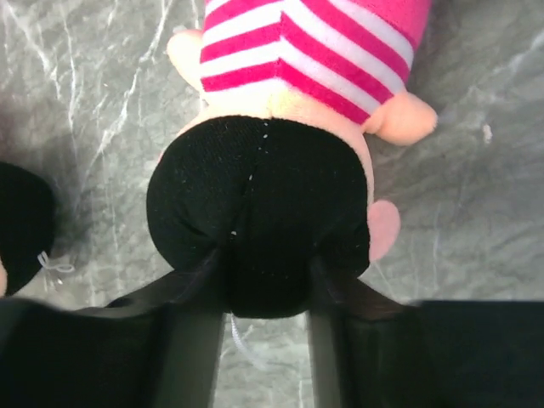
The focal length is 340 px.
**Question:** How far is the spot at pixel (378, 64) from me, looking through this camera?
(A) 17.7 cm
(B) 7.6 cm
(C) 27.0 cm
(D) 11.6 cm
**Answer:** (D)

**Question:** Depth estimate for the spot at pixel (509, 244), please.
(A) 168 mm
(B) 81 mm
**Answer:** (A)

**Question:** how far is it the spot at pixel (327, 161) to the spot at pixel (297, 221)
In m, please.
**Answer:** 0.023 m

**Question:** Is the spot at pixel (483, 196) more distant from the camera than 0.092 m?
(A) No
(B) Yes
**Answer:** (B)

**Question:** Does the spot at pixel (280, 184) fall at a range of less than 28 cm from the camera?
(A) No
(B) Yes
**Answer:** (B)

